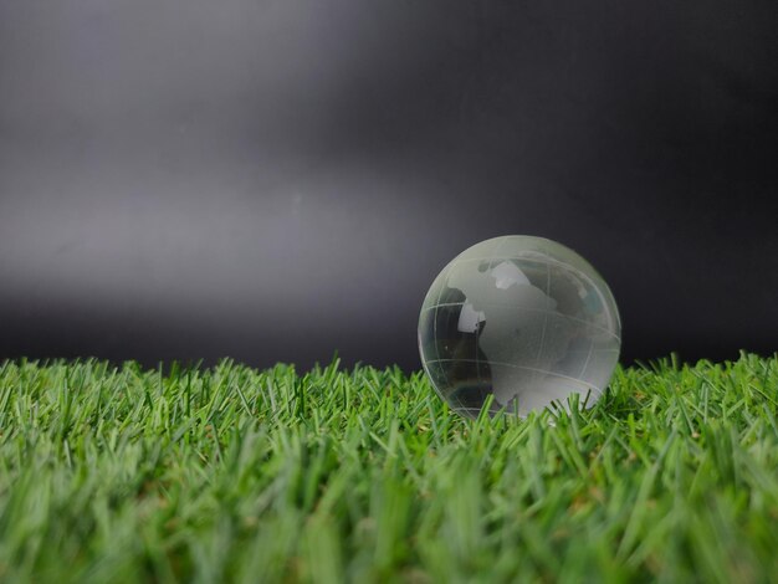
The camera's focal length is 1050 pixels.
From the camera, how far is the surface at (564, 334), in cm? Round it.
31 cm
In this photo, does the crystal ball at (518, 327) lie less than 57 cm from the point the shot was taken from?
Yep
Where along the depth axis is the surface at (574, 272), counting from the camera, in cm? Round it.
32 cm
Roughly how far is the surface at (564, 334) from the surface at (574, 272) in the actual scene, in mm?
22 mm
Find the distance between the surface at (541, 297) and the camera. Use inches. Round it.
12 in
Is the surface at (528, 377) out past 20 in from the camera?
Nope
